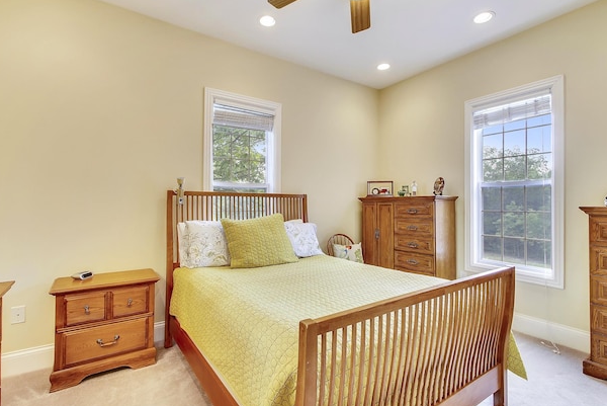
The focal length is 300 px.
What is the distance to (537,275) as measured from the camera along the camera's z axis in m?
2.86

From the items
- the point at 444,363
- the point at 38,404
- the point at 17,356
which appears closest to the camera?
the point at 444,363

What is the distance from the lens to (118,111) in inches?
102

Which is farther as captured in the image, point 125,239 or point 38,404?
point 125,239

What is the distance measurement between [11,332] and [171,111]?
7.06ft

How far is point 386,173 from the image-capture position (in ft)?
14.3

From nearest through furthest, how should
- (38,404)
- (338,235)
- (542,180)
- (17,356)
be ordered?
1. (38,404)
2. (17,356)
3. (542,180)
4. (338,235)

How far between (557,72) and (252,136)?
3.04 metres

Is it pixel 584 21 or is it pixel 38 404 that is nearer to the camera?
pixel 38 404

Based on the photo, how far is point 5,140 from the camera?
2.17m

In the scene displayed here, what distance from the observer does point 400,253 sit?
357 cm

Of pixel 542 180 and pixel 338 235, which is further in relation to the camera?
pixel 338 235

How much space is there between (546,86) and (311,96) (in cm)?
243

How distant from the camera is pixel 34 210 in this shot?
2.27 m

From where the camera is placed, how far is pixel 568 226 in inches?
105

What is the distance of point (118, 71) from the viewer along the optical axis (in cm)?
258

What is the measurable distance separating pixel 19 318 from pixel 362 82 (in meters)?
4.42

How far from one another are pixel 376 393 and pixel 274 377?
16.7 inches

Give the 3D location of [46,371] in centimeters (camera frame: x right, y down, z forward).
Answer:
(-195, 127, 226)

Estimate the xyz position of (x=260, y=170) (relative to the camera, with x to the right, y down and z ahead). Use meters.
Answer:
(-0.50, -0.38, 3.44)

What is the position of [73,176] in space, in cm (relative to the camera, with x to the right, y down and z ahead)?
(-188, -22, 240)

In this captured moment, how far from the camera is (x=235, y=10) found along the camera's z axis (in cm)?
261

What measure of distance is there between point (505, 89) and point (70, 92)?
13.4 ft
